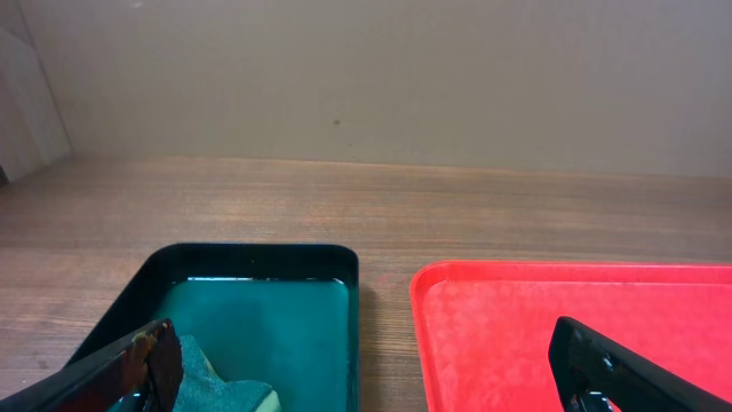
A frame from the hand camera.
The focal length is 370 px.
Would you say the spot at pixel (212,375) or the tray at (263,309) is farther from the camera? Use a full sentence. Comparing how far the spot at pixel (212,375) and the tray at (263,309) are from the camera, the farther is the tray at (263,309).
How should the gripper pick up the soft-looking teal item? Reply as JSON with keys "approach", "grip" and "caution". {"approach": "from above, fingers open around a raised part", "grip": "gentle pinch, then lift slowly", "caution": "avoid hitting the tray wall or pressing into its floor"}
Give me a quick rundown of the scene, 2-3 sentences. Two trays sit on a brown wood-grain surface in front of a plain pale wall, a dark green one on the left and a bright red one on the right. The green tray has a teal, soft-looking item in it, while the visible part of the red one looks empty. Dark gripper fingers come in from the bottom corners.
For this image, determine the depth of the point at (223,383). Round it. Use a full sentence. The range from the camera to the point at (223,383) is 9 inches.
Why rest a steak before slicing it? So it keeps more of its juices.
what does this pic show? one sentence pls A wrist or gripper camera view of a dark green tray holding a teal item next to a red tray on a wood-grain surface, with dark gripper fingers at the bottom corners.
